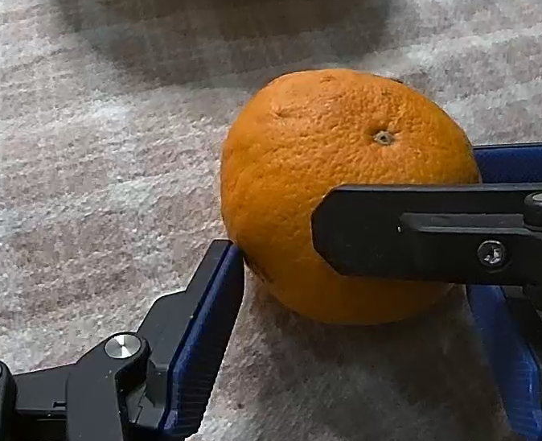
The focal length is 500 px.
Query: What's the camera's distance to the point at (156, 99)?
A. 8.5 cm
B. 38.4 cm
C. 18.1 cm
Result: C
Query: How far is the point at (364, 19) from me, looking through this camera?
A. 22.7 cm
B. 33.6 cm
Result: A
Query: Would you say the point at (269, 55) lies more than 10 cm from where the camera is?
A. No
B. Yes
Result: B
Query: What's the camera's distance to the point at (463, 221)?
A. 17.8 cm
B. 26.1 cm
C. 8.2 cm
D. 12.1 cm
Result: C
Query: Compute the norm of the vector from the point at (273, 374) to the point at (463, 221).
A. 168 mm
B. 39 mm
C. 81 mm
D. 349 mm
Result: C
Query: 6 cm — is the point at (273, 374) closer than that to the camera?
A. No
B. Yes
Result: A
